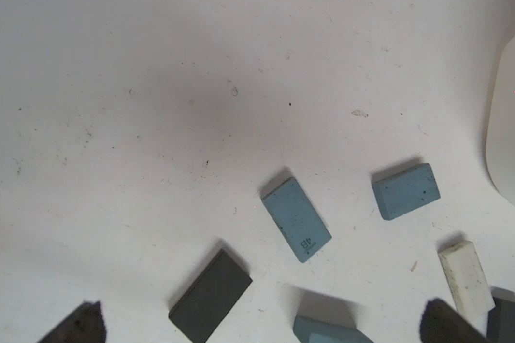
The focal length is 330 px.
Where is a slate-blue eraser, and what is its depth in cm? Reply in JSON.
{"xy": [323, 337], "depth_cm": 18.5}
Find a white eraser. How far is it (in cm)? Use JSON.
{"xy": [461, 266], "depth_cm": 22.6}
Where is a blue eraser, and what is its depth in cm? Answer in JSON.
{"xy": [287, 204], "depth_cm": 20.4}
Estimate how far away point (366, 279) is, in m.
0.218
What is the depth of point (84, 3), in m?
0.201
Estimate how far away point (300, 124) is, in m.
0.223
